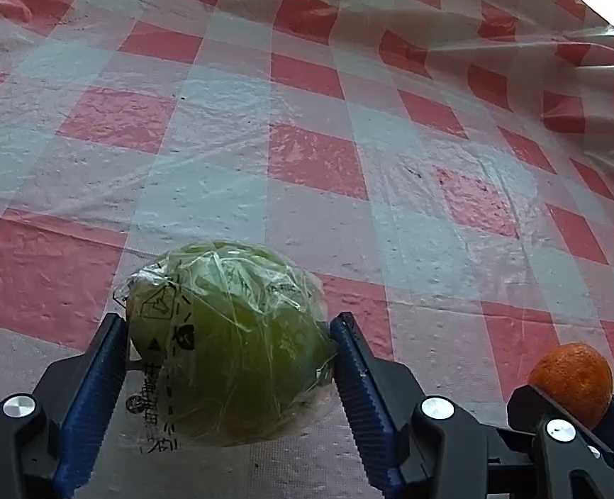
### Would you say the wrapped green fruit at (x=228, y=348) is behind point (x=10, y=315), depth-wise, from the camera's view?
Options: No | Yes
No

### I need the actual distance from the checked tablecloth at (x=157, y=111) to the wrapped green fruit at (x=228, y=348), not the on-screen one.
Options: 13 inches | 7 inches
7 inches

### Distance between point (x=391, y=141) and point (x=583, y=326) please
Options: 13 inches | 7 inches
7 inches

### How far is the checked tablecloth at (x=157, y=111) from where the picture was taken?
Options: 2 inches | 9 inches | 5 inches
9 inches

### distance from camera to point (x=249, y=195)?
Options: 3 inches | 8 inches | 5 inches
8 inches

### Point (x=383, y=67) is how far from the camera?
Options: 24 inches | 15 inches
15 inches

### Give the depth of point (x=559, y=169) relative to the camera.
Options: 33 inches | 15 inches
15 inches

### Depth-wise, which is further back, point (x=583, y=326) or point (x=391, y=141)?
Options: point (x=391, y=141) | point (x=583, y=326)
point (x=391, y=141)

